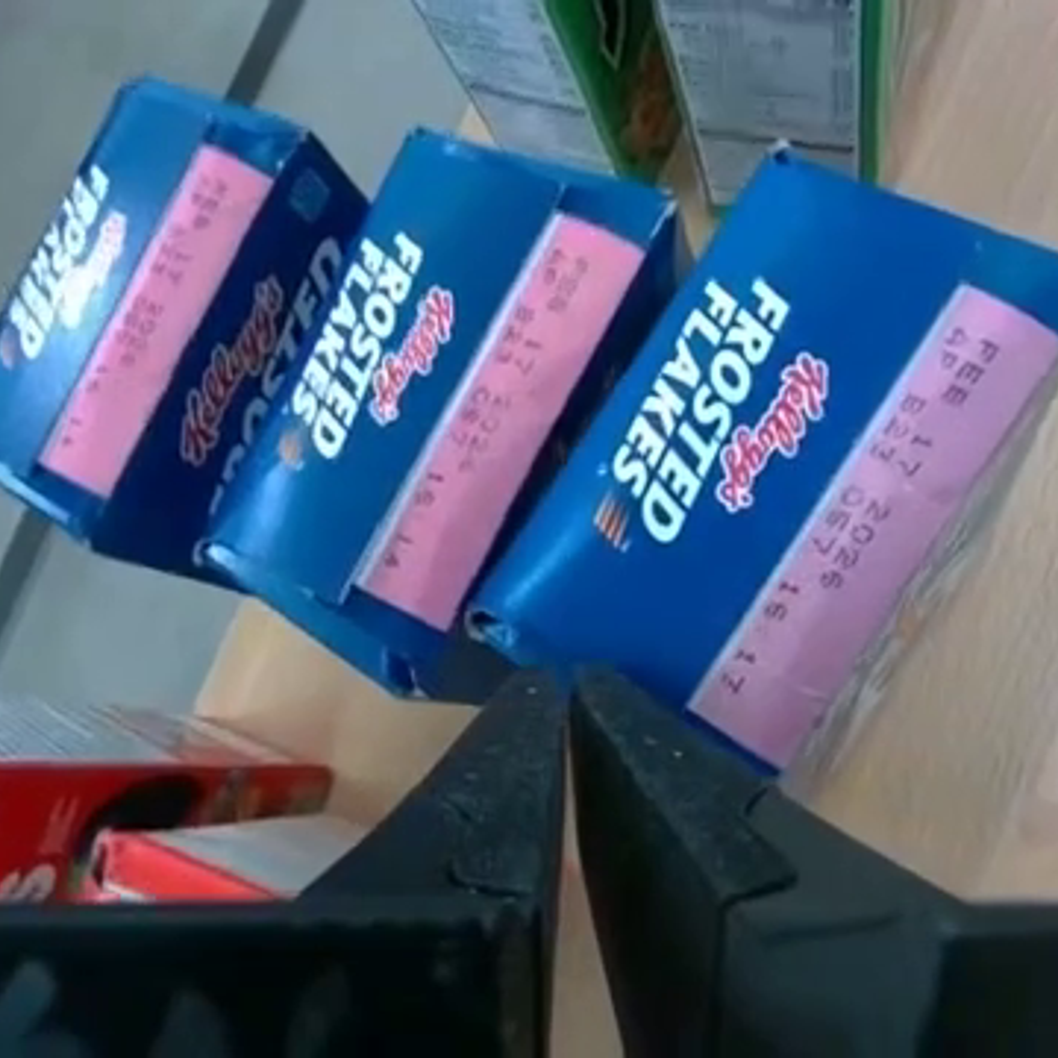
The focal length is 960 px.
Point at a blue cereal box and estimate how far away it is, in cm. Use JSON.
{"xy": [183, 268], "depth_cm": 14.3}
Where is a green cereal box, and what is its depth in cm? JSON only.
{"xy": [553, 60], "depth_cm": 20.6}
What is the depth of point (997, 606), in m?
0.204
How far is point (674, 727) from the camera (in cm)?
8.7
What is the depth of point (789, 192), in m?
0.112
